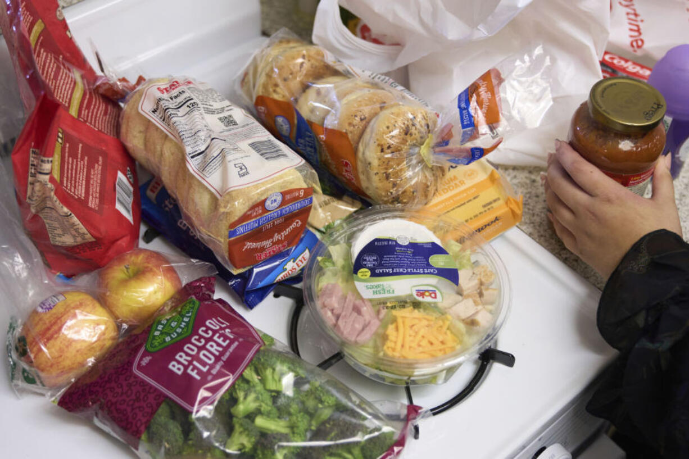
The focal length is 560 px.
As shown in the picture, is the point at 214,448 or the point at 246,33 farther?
the point at 246,33

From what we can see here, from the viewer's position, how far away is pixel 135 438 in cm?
59

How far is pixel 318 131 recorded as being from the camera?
823 millimetres

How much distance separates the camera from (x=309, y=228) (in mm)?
829

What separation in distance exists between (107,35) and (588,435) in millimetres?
988

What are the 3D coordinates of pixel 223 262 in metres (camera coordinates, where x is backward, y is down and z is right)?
(-0.74, 0.04, -0.16)

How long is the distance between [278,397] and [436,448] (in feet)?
0.66

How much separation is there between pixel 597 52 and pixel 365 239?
53 centimetres

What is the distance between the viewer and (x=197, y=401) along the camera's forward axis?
1.90 ft

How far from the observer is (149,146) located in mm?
781

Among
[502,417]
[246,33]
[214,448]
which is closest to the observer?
[214,448]

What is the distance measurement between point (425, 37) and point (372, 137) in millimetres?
247

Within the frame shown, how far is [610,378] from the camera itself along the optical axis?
686 mm

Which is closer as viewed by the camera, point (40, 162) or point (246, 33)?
point (40, 162)

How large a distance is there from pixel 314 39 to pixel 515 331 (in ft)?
1.97

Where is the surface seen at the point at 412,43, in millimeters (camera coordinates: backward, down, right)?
(-936, -313, 114)

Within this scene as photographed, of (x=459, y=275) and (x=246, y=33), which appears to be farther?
(x=246, y=33)

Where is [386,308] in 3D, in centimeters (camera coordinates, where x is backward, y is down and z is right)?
(-68, 10, 5)

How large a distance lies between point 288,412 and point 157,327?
0.19 metres

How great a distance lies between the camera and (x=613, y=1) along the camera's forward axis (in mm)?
1056

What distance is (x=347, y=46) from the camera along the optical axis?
3.26 feet

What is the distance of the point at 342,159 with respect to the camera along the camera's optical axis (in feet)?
2.70

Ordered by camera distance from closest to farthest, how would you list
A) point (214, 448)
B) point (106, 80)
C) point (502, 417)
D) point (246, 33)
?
point (214, 448), point (502, 417), point (106, 80), point (246, 33)
